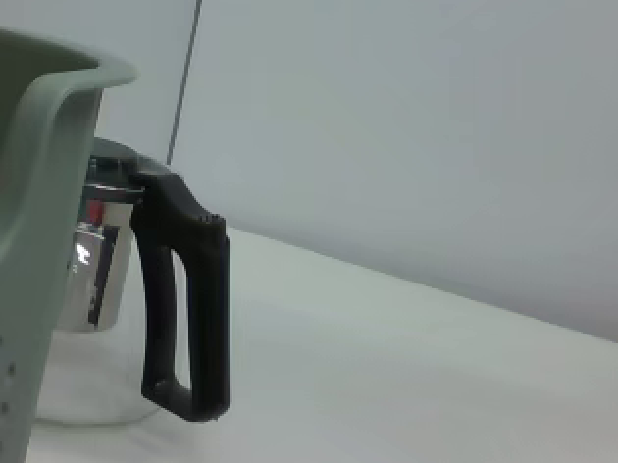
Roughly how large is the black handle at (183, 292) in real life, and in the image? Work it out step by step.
Real size: about 10.8 cm
Opposite edges: (176, 175), (191, 420)
Size in the image = sqrt((191 - 176)^2 + (420 - 175)^2) = 245 px
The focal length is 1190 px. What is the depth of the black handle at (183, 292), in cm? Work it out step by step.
Depth = focal length * real size / size in the image = 1190 * 10.8 / 245 = 52.5 cm
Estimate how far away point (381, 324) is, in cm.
76.8
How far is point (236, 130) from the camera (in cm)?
94.2
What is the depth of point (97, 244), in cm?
53.5
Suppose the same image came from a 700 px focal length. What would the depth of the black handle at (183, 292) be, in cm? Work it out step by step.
Depth = focal length * real size / size in the image = 700 * 10.8 / 245 = 30.9 cm
